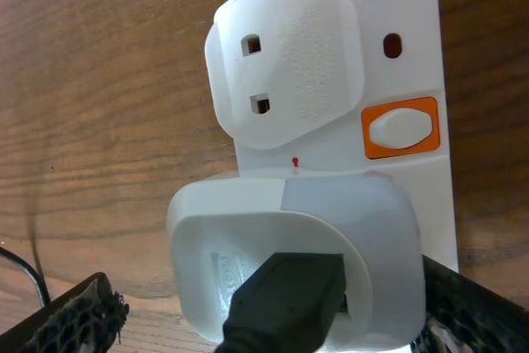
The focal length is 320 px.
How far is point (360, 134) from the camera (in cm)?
9.4
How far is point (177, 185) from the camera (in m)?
0.155
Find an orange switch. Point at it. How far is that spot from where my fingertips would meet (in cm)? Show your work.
Where the fingertips would meet: at (242, 291), depth ≈ 9.5 cm
Orange switch: at (379, 150), depth ≈ 9.4 cm
Forward = object depth - fingertip depth = 9.4 - 9.5 = -0.1 cm
Right of the fingertips ≈ 4.1 cm
Down from the fingertips ≈ -4.2 cm
Distance = √(forward² + right² + down²) = √((-0.1)² + 4.1² + (-4.2)²) = 5.9 cm
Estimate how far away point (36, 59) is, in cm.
17.6
